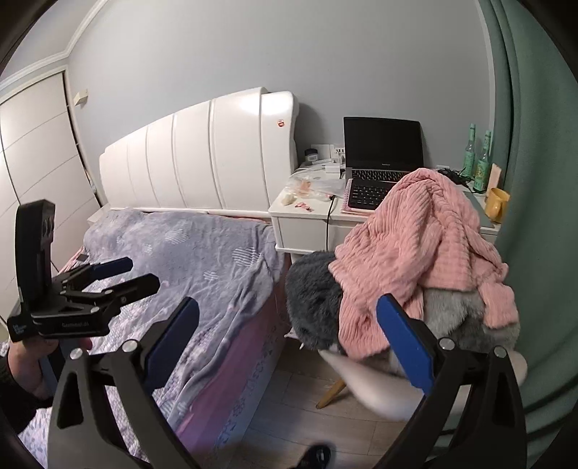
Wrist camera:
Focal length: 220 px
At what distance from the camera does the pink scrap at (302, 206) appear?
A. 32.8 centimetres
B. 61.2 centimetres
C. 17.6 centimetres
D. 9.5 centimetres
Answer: B
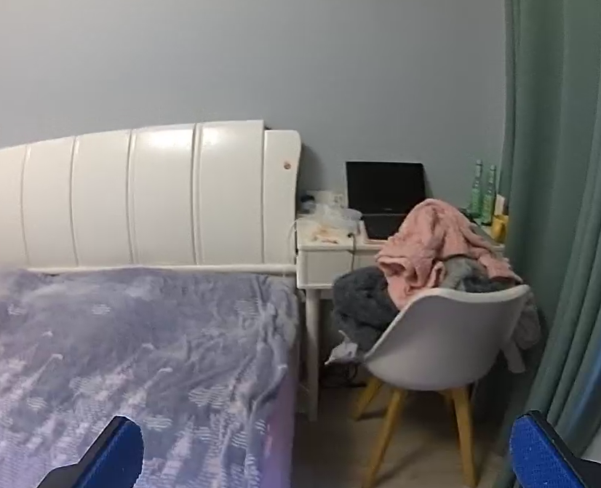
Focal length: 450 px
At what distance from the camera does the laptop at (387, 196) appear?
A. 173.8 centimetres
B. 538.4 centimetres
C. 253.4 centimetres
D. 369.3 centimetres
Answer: A
